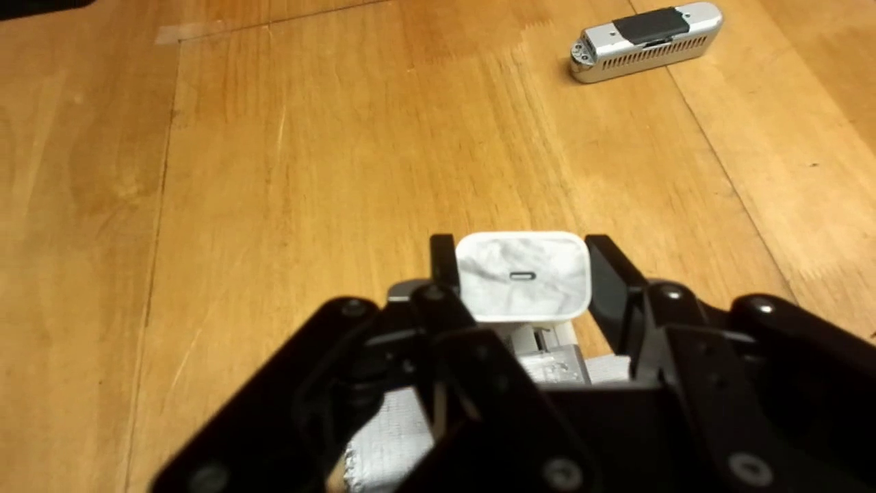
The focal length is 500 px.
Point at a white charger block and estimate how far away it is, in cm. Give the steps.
Location: (524, 268)
Edge pixels: (523, 231), (524, 321)
Apparent size = sqrt((524 - 523)**2 + (321 - 231)**2) = 90 px
Actual size ~ 3.0 cm
Depth = focal length * actual size / apparent size = 500 * 3.0 / 90 = 16.7 cm
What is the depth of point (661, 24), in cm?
28.7
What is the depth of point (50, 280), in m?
0.267
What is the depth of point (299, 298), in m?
0.250
